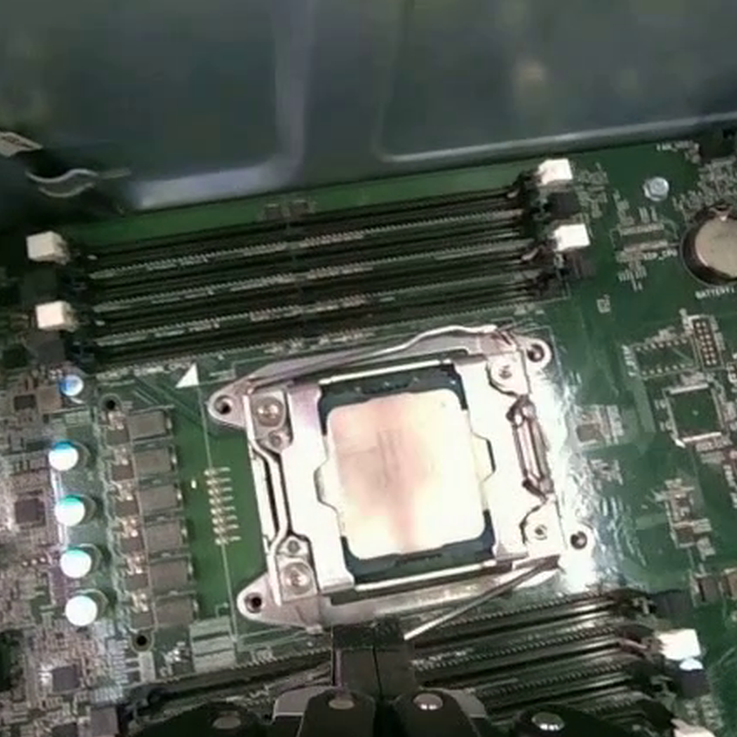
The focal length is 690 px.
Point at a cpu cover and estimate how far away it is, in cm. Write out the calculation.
Pixel: (283, 481)
Opposite edges: (258, 505), (546, 446)
Span in the image = sqrt((546 - 258)^2 + (505 - 446)^2) = 294 px
Real span: about 8.4 cm
Depth = focal length * real span / span in the image = 690 * 8.4 / 294 = 19.7 cm
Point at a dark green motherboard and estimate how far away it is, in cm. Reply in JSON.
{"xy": [715, 377], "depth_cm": 21.1}
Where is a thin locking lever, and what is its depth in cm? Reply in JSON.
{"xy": [480, 595], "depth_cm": 19.3}
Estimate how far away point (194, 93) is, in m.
0.165
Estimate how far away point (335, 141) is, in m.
0.194
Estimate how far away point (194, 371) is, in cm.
20.2
